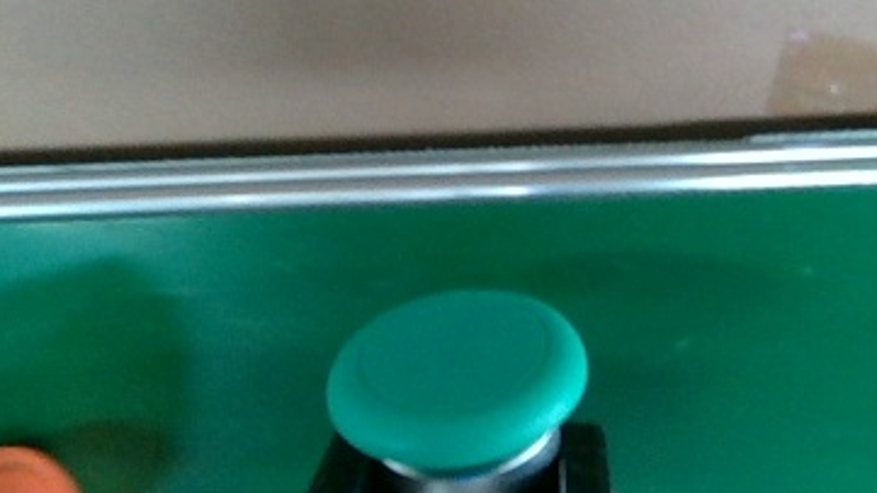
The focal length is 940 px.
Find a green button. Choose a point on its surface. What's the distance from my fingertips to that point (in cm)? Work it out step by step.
Where the fingertips would meet: at (476, 481), depth: about 16.4 cm
Green button: at (460, 377), depth: about 13.3 cm
Forward = object depth - fingertip depth = 13.3 - 16.4 = -3.1 cm
Right of the fingertips: about 0.0 cm
Down from the fingertips: about -2.6 cm
Distance = sqrt(forward^2 + right^2 + down^2) = sqrt((-3.1)^2 + 0.0^2 + (-2.6)^2) = 4.0 cm
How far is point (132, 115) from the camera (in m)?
0.245
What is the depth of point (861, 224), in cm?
17.8
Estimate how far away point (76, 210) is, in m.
0.179
